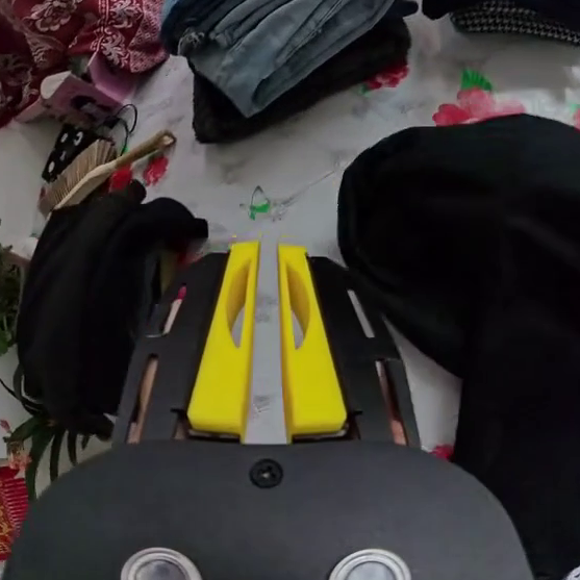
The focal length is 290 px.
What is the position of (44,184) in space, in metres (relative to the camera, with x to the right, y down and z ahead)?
(-1.224, -0.480, 1.071)

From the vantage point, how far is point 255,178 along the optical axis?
601 mm

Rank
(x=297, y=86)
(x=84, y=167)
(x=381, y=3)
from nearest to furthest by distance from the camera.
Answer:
(x=381, y=3) → (x=297, y=86) → (x=84, y=167)

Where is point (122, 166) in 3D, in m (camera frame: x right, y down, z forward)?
(-0.554, -0.394, 0.806)

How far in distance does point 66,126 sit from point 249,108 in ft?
3.68

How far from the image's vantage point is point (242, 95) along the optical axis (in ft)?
1.49

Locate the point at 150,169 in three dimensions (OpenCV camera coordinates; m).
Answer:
(-0.428, -0.361, 0.780)

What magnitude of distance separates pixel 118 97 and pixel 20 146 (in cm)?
63.5

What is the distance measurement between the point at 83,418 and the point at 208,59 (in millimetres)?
757

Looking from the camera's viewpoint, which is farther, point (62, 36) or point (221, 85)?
point (62, 36)

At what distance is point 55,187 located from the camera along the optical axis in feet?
2.95

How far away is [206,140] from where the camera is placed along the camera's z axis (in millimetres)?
608

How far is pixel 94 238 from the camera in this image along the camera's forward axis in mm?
457

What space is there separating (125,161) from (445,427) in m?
1.07

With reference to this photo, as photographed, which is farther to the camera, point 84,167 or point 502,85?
point 84,167

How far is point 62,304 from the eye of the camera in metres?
0.45

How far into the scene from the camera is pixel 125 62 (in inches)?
29.29

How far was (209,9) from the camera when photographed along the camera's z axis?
13.55 inches

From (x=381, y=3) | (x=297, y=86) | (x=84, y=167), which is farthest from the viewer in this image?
(x=84, y=167)

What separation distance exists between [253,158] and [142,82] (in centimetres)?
78.1

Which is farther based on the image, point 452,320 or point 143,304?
point 143,304

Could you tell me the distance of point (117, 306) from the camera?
1.628 feet

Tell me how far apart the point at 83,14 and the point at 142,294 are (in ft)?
3.40
